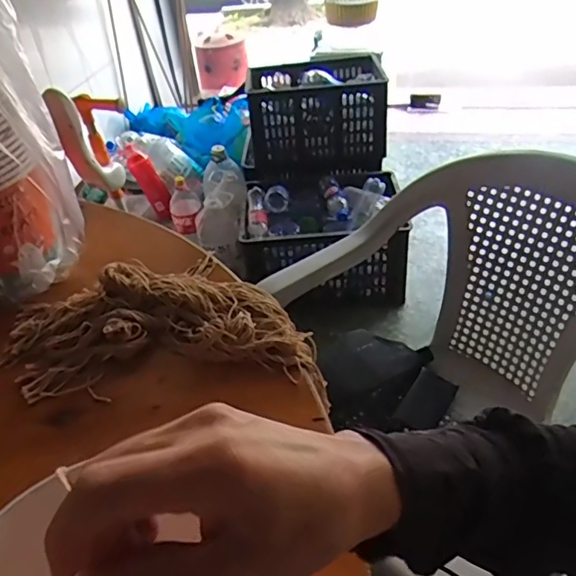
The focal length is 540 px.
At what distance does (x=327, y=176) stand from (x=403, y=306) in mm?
484

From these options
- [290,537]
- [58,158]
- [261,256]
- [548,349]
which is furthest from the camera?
[261,256]

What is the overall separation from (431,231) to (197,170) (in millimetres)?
918

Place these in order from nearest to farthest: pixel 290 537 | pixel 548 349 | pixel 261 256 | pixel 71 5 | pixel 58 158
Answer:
pixel 290 537 → pixel 58 158 → pixel 548 349 → pixel 261 256 → pixel 71 5

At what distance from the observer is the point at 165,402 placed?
0.508 meters

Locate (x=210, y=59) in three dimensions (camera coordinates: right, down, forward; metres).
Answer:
(-0.389, -1.144, 2.691)

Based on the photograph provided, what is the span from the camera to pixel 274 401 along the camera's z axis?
503 mm

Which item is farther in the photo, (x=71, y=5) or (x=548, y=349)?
(x=71, y=5)

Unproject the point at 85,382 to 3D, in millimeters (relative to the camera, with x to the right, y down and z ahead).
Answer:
(-198, 92, 528)

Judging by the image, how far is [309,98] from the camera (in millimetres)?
1619

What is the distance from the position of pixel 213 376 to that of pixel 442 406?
1.814 feet

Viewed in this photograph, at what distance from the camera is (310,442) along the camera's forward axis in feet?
0.735

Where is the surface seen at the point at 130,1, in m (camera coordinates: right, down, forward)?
(-0.669, -1.216, 2.288)

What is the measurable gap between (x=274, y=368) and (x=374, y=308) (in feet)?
3.930

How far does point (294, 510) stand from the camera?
0.195 meters

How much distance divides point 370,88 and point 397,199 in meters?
0.821

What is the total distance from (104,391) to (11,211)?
236mm

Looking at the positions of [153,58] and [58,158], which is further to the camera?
[153,58]

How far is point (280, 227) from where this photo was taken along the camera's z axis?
1.597m

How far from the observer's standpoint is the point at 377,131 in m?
1.689

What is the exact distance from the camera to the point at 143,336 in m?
0.549

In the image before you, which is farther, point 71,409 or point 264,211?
point 264,211

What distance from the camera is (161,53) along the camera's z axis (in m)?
2.566
